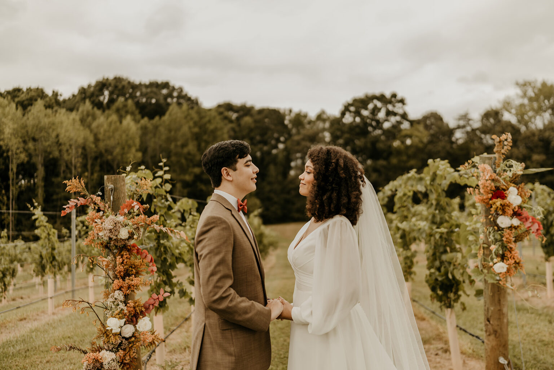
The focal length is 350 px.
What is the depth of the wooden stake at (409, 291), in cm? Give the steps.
Endpoints: (410, 281), (410, 298)
True size ≈ 32.8 cm
Size in pixels = 298 − 281 = 17 px
Depth = focal length × true size ÷ size in pixels = 350 × 32.8 ÷ 17 = 675.3 cm
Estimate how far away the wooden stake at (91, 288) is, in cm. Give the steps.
Endpoints: (91, 273), (91, 303)
True size ≈ 34.3 cm
Size in pixels = 303 − 273 = 30 px
Depth = focal length × true size ÷ size in pixels = 350 × 34.3 ÷ 30 = 400.2 cm
